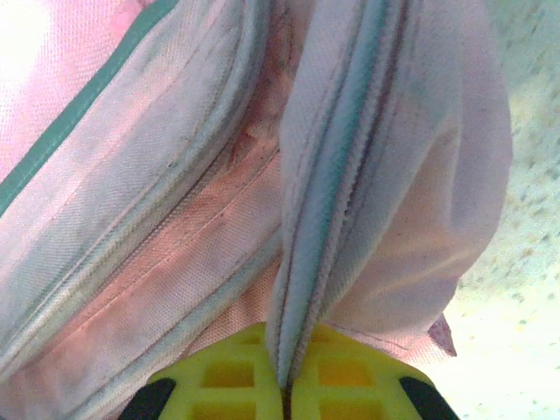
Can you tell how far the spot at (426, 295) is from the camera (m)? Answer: 0.109m
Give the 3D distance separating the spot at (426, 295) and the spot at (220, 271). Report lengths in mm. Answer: 67mm
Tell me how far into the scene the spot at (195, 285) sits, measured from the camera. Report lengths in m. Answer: 0.112m
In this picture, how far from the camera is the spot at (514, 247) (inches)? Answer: 5.5in
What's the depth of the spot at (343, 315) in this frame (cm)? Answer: 10.0cm
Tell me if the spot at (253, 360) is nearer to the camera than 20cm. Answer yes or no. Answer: yes
